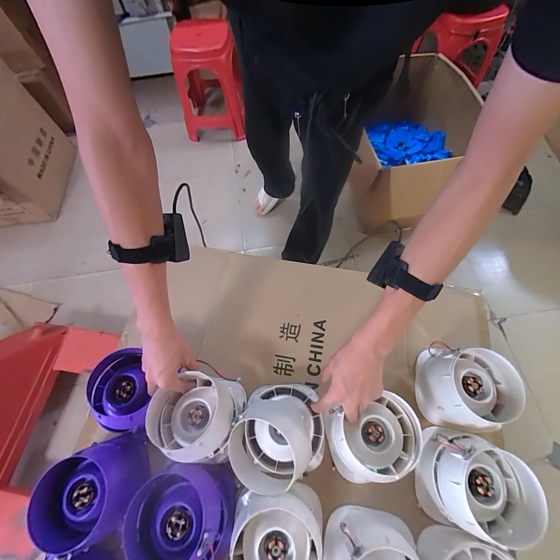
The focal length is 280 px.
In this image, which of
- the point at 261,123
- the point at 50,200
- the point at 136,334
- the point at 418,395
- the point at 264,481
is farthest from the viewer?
the point at 50,200

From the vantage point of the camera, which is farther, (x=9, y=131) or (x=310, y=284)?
(x=9, y=131)

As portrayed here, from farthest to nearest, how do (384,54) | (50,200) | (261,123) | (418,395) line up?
(50,200) → (261,123) → (418,395) → (384,54)

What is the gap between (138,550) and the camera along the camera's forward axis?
39.8cm

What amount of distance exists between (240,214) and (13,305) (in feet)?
3.46

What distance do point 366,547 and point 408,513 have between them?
140 millimetres

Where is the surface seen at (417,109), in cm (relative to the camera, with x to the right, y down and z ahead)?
(69.5, -86.5, 142.5)

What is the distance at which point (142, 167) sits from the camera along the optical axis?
30.8cm

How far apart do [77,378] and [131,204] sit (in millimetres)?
1098

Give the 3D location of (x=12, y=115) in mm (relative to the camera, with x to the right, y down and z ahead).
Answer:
(-1139, -698, 1196)

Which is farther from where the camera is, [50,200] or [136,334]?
[50,200]

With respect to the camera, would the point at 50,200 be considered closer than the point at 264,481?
No

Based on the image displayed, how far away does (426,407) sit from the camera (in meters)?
0.51

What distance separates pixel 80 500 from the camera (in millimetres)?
417

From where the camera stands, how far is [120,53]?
9.40 inches

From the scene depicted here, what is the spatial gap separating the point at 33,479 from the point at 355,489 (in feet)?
3.78

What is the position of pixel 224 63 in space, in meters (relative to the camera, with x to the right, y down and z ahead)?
(-0.259, -1.006, 1.303)

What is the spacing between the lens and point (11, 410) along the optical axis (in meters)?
0.89

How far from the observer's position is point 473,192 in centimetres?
28.9

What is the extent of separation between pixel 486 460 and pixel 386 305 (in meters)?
0.31

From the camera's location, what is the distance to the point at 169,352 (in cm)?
42.0

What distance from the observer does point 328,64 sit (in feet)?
1.35

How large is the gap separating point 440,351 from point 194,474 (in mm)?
479
